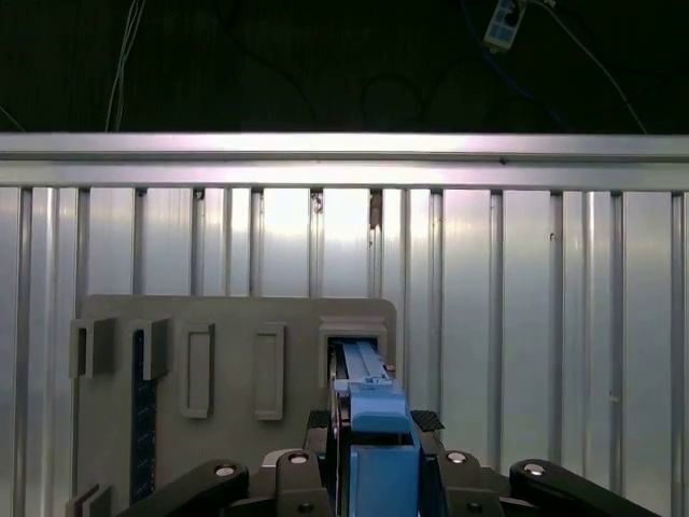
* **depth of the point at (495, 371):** 11 inches
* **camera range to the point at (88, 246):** 11 inches
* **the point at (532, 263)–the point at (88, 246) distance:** 12 inches
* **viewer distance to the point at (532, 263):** 11 inches
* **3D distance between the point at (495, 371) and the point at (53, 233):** 12 inches
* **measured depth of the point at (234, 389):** 11 inches
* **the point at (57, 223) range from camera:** 11 inches
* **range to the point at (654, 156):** 11 inches
